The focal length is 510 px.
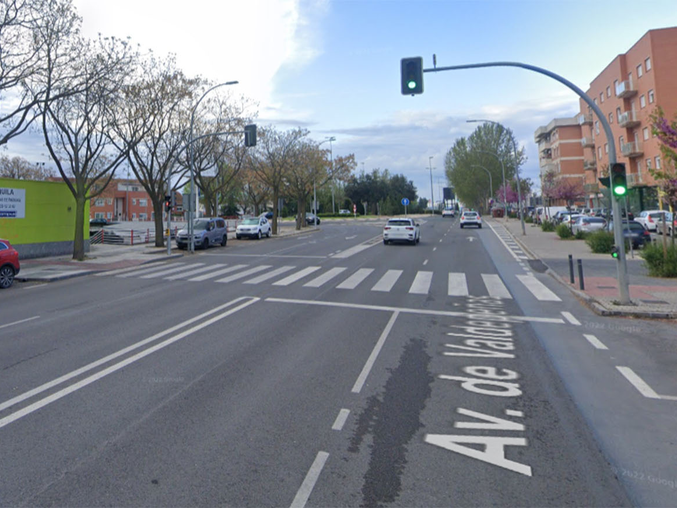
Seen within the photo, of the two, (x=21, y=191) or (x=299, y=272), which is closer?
(x=299, y=272)

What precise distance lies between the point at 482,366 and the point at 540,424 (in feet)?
6.64

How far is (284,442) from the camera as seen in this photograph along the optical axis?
4.51m

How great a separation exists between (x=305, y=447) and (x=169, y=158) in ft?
91.9

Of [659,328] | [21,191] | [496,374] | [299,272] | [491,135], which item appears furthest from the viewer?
[491,135]

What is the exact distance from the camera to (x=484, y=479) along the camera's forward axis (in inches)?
153

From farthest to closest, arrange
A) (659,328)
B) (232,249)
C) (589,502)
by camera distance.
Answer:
(232,249) → (659,328) → (589,502)

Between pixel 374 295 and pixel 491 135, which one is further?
pixel 491 135

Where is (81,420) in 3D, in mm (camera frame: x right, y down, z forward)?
(-2579, 1670, 5048)

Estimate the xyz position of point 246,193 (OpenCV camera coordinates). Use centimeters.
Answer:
(-1421, -934, 7765)

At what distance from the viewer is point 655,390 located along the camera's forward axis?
19.9 feet

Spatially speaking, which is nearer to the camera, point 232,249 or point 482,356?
point 482,356

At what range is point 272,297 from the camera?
13.0 metres

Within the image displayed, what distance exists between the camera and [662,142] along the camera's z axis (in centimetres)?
816

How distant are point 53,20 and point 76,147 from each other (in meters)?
6.27

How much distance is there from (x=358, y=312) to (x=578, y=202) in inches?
2924

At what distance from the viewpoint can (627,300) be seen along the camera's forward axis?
1132 cm

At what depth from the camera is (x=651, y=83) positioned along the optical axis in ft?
154

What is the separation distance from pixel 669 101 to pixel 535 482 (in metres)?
52.2

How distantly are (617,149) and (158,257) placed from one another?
171 ft

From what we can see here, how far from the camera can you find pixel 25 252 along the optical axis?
24663 millimetres

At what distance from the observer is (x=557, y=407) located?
549 cm

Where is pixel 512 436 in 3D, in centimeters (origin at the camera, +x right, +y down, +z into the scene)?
(162, 169, 471)
